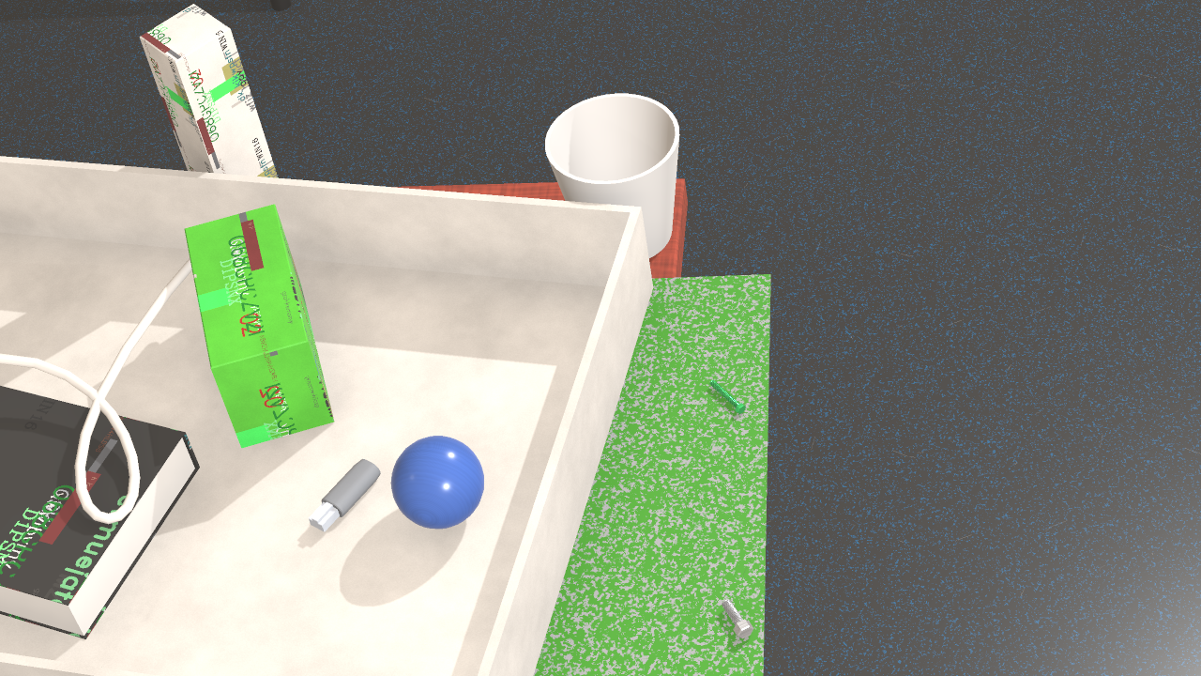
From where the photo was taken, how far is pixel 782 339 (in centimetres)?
233.1

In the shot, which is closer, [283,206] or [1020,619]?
[283,206]

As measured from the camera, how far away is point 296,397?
4.308 ft

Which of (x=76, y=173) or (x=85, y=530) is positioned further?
(x=76, y=173)

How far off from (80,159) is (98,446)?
148.1 cm

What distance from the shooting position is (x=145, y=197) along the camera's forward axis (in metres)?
1.439

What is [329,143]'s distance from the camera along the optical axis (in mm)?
2663

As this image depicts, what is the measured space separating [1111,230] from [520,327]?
1.202 metres

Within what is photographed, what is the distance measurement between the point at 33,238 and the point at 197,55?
23.3cm

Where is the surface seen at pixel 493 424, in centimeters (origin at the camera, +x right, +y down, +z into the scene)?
(-6.9, 5.6, 132.0)

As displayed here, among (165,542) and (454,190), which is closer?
(165,542)

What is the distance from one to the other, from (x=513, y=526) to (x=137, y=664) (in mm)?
238

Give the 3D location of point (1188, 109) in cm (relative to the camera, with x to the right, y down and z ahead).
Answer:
(71.6, -27.8, 250.8)

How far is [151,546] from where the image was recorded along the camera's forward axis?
1.285 m

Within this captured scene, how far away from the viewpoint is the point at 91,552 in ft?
4.073

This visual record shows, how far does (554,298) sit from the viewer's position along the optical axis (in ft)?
4.564

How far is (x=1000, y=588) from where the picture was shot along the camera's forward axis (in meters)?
2.064
